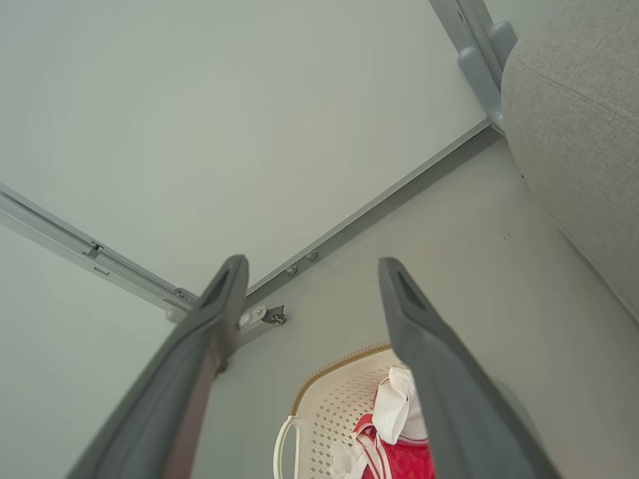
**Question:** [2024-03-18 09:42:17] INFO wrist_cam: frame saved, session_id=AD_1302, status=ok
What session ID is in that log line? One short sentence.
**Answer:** The session ID is AD_1302.

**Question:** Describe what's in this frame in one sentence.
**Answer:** Two grey gripper fingers point toward a pale floor with a perforated off-white basket holding red and white fabric, next to white panels with metal rails and a grey upholstered piece on the right.

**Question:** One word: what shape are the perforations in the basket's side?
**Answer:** Round

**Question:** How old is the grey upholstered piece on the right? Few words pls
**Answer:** Can't tell from a photo.

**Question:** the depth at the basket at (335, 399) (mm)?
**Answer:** From the viewpoint of this photo, the basket at (335, 399) is 529 mm away.

